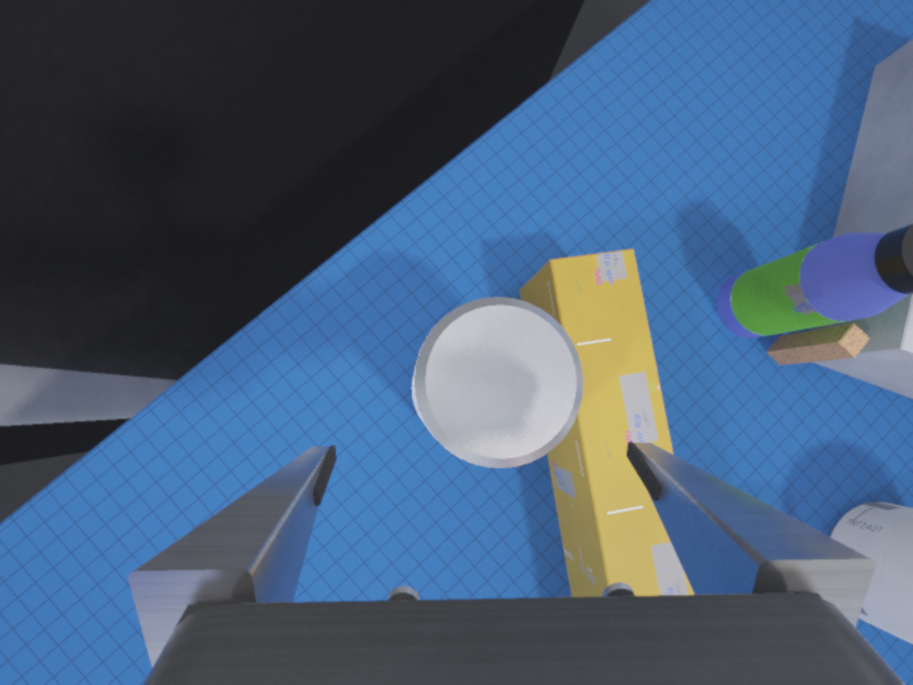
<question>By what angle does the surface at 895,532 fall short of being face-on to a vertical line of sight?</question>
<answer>90 degrees</answer>
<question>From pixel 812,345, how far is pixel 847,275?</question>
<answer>2.7 inches</answer>
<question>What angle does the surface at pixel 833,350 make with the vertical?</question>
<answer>0 degrees</answer>
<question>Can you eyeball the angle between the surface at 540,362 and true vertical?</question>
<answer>90 degrees</answer>
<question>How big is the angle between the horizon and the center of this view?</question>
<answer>82 degrees</answer>
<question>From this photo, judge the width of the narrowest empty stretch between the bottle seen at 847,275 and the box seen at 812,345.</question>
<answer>0.3 inches</answer>
